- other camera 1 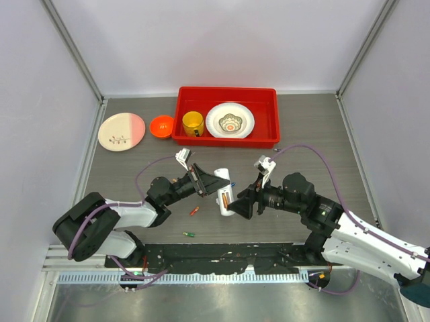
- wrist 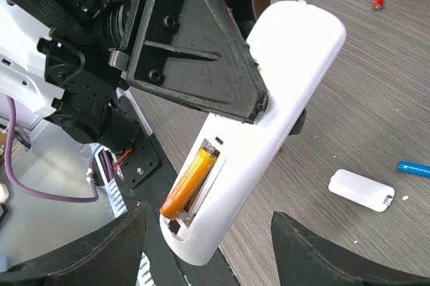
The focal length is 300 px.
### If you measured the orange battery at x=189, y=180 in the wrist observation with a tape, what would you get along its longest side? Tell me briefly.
About 0.042 m.

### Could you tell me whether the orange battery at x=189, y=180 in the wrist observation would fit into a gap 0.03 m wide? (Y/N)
Y

